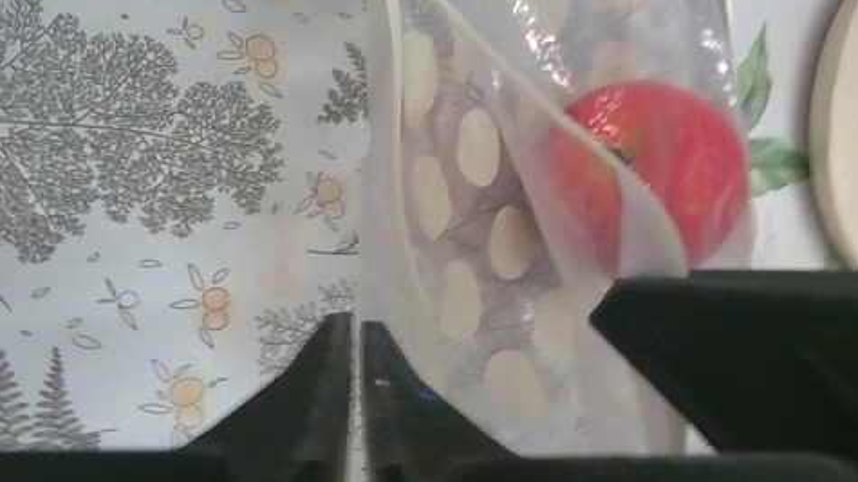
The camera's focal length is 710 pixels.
### how far sideways is the round glossy red toy fruit from the tool tip
A. right: 11 cm
B. left: 11 cm
A

### In the direction the fingers point, how far is the round glossy red toy fruit ahead of the jaws?
A. 5 cm
B. 8 cm
C. 12 cm
C

